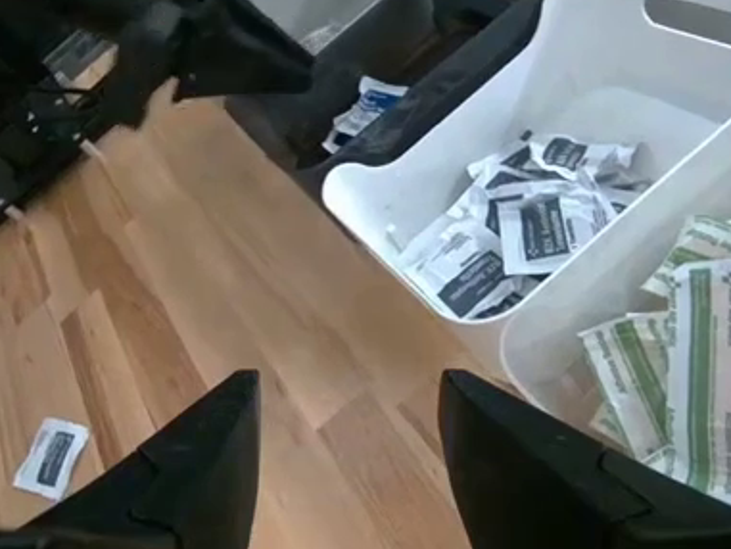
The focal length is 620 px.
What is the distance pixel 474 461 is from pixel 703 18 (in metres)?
0.311

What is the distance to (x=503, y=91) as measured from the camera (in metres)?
0.367

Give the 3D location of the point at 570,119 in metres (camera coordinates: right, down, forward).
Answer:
(0.121, -0.092, 0.386)

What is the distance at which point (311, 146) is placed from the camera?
475mm

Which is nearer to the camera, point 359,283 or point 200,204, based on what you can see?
point 359,283

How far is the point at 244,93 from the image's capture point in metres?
0.349

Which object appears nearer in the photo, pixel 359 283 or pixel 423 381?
pixel 423 381

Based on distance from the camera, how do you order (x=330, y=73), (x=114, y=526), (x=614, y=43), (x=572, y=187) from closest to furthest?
(x=114, y=526), (x=572, y=187), (x=614, y=43), (x=330, y=73)

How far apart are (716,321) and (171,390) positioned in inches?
12.28

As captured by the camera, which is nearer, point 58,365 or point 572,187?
point 572,187

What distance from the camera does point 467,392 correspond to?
0.310 ft

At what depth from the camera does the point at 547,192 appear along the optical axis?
31.6 centimetres

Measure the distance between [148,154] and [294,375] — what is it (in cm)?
32.9

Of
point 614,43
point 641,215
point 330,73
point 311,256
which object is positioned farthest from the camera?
point 330,73

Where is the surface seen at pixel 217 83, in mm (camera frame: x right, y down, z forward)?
(-82, -106, 338)

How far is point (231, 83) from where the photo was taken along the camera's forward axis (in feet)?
1.122

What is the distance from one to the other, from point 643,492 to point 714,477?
19.5 cm

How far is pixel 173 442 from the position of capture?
2.90 inches

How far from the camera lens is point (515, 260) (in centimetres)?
31.0

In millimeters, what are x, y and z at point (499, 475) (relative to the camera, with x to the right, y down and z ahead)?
(17, 26, 82)

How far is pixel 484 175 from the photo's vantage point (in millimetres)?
366

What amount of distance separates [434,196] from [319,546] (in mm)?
205

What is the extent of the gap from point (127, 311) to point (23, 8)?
0.765ft
